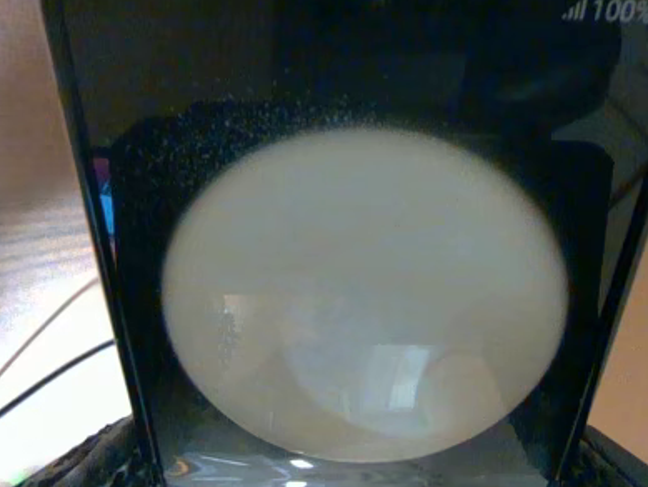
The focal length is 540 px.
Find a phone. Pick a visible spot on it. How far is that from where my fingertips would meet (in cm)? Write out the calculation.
Where the fingertips would meet: at (360, 451), depth ≈ 9.5 cm
Phone: at (373, 132), depth ≈ 6.7 cm
Ahead = object depth − fingertip depth = 6.7 − 9.5 = -2.8 cm
Right of the fingertips ≈ 0.2 cm
Down from the fingertips ≈ -4.9 cm
Distance = √(ahead² + right² + down²) = √((-2.8)² + 0.2² + (-4.9)²) = 5.6 cm
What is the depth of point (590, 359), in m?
0.081
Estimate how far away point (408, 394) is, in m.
0.084
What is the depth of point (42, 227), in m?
0.256
